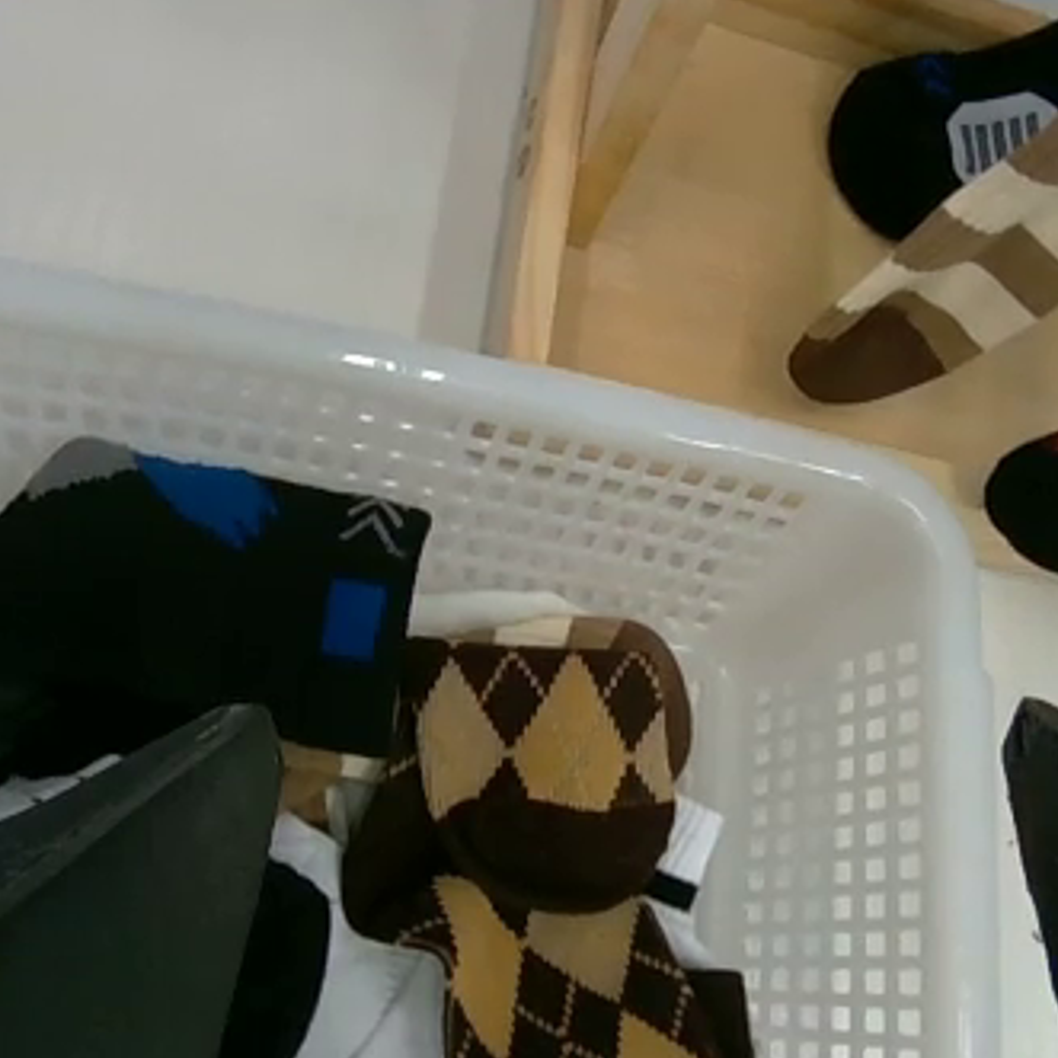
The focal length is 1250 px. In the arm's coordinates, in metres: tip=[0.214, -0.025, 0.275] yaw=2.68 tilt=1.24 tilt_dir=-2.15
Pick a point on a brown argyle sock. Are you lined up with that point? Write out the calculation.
Brown argyle sock: pixel (541, 893)
Going straight down, the gripper lands at: (386, 912)
Offset right in the image ≈ 0.044 m
Offset up in the image ≈ 0.006 m
Image right, in the arm's axes = (cos(yaw), sin(yaw)) = (cos(2.68), sin(2.68)) = (-0.895, 0.445)
Image up, in the arm's axes = (-sin(yaw), cos(yaw)) = (-0.445, -0.895)
Move = offset right * image right + offset up * image up = 0.044 * (-0.895, 0.445) + 0.006 * (-0.445, -0.895) = (-0.042, 0.014) m
Goal = tip + move = (0.214, -0.025) + (-0.042, 0.014) = (0.172, -0.011) m
Distance to move = sqrt((-0.042)^2 + 0.014^2) = 0.044 m
Lined up (within 0.02 m)? 0.044 >= 0.02, so no
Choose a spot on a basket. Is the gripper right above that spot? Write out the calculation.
Basket: pixel (861, 637)
Going straight down, the gripper lands at: (386, 912)
Offset right in the image ≈ 0.133 m
Offset up in the image ≈ 0.081 m
Image right, in the arm's axes = (cos(yaw), sin(yaw)) = (cos(2.68), sin(2.68)) = (-0.895, 0.445)
Image up, in the arm's axes = (-sin(yaw), cos(yaw)) = (-0.445, -0.895)
Move = offset right * image right + offset up * image up = 0.133 * (-0.895, 0.445) + 0.081 * (-0.445, -0.895) = (-0.155, -0.013) m
Goal = tip + move = (0.214, -0.025) + (-0.155, -0.013) = (0.059, -0.038) m
Distance to move = sqrt((-0.155)^2 + (-0.013)^2) = 0.156 m
Lined up (within 0.02 m)? 0.156 >= 0.02, so no
